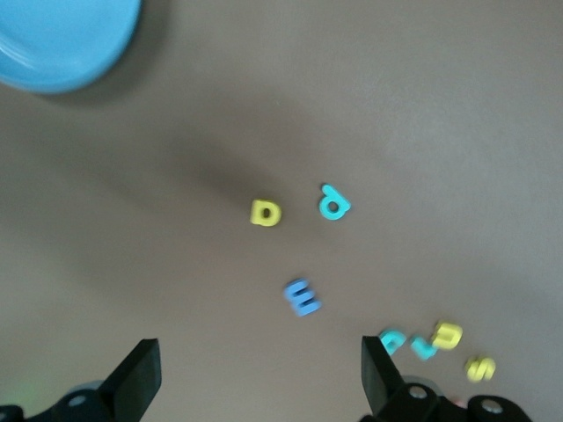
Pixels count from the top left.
if the hand moves 11 cm straight ahead, does it still fall short of the blue plate at (59, 44)
A: Yes
B: No
-> A: Yes
Which way, up or down in its own camera frame, should the end effector shift to point directly at the blue plate at (59, 44)?
A: up
B: down
-> A: up
To get my fingers lined up with the blue plate at (59, 44), which way and how far do I move sideways?
A: right 18.6 cm
B: left 18.6 cm
-> B: left 18.6 cm
